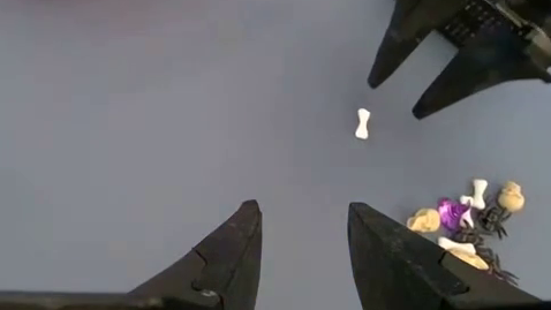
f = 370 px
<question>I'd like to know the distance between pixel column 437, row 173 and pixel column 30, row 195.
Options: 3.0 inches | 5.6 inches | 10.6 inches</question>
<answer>10.6 inches</answer>
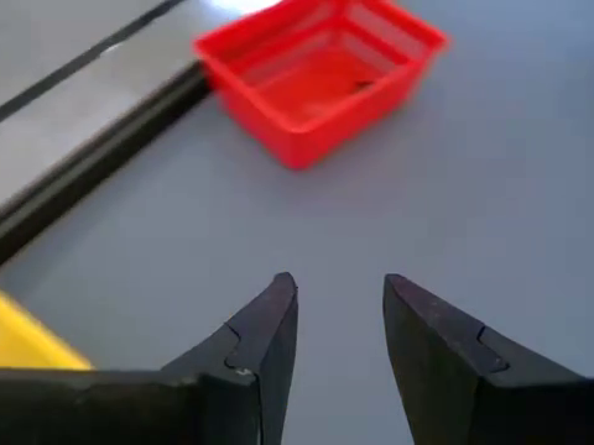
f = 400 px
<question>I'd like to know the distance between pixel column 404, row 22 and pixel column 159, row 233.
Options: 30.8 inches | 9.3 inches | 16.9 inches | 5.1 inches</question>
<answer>9.3 inches</answer>
